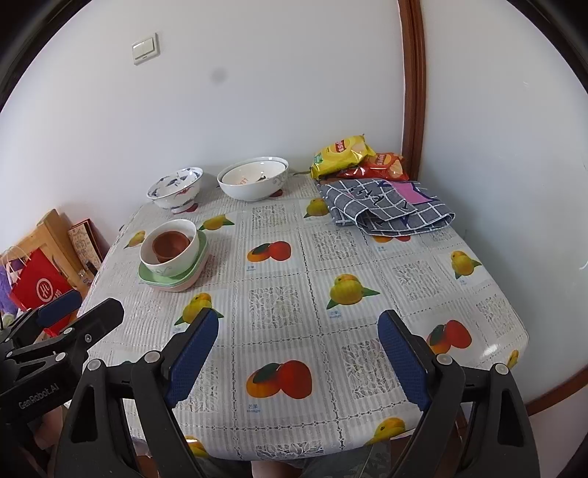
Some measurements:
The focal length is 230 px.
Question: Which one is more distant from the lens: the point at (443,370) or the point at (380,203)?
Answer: The point at (380,203)

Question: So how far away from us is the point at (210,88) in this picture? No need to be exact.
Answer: 49 cm

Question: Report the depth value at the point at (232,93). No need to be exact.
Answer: 52 cm

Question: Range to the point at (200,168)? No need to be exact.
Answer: 59 cm

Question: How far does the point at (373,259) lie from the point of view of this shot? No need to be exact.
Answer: 39 cm

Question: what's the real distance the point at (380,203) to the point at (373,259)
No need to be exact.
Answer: 15 cm

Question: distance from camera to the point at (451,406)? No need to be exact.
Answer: 5 cm

